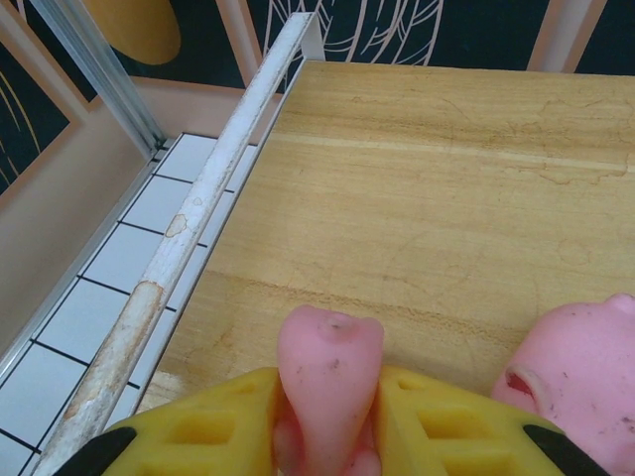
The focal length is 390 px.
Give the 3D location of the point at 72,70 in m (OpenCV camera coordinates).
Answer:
(-0.359, -0.252, 0.571)

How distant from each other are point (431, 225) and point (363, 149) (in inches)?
1.80

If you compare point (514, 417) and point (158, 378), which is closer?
point (514, 417)

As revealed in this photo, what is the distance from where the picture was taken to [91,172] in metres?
0.637

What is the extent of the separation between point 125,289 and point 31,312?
0.566 ft

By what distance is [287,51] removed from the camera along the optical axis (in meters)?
0.167

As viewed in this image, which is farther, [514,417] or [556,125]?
[556,125]

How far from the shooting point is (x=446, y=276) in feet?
0.419

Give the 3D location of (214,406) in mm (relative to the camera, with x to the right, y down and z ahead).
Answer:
(-19, 30, 71)

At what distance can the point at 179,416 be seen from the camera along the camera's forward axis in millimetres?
68

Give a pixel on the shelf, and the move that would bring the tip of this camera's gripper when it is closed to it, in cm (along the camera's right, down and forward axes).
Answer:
[427, 198], offset (3.9, -5.0, 5.2)

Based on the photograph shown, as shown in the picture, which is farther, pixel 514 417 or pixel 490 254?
pixel 490 254

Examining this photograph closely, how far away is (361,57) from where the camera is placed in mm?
450

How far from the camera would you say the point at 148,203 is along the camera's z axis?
62.3 cm

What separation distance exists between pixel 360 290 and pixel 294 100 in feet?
0.338

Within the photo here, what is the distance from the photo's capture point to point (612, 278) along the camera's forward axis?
4.70 inches

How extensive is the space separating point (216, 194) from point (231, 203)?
0.086 feet

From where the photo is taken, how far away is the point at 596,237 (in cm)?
12.7
